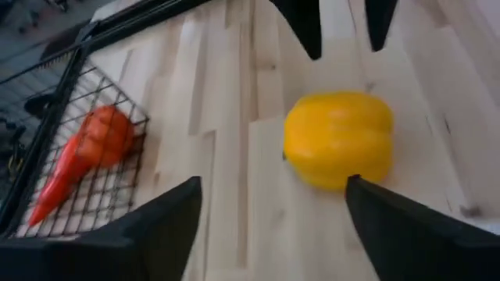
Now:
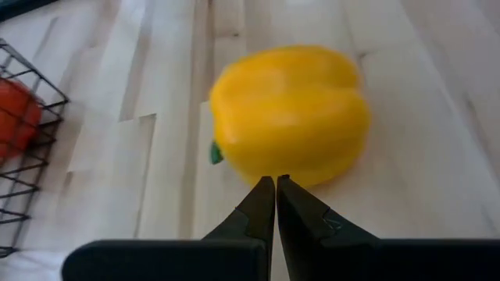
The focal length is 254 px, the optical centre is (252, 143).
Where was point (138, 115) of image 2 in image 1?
[202, 130]
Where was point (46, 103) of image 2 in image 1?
[133, 121]
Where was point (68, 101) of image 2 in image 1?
[149, 119]
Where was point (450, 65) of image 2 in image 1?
[436, 95]
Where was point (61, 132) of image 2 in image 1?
[146, 143]
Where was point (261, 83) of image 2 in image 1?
[293, 121]
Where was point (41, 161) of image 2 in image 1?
[135, 166]
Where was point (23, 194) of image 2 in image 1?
[127, 189]
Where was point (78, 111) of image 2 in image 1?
[157, 127]
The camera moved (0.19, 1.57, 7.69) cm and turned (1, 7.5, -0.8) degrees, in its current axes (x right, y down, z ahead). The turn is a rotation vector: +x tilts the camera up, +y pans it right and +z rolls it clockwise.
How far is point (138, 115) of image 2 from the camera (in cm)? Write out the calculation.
In image 1: (202, 130)
Lens distortion: small
Corrected for the turn = (202, 130) rotated by (-1, -7.5, 0.8) degrees = (167, 133)
Disparity in x = 167 - 138 = 29 px
Pixels from centre = 167 - 252 = -85 px
Depth = (focal length * move right - pixels from centre * move ahead) / disparity = (254 * 0.19 - (-85) * 7.69) / 29 = (48.26 - (-653.65)) / 29 = 701.91 / 29 = 24.2 cm
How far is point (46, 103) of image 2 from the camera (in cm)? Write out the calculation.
In image 1: (133, 121)
Lens distortion: small
Corrected for the turn = (133, 121) rotated by (-1, -7.5, 0.8) degrees = (90, 122)
Disparity in x = 90 - 46 = 44 px
Pixels from centre = 90 - 252 = -162 px
Depth = (focal length * move right - pixels from centre * move ahead) / disparity = (254 * 0.19 - (-162) * 7.69) / 44 = (48.26 - (-1245.78)) / 44 = 1294.04 / 44 = 29.4 cm
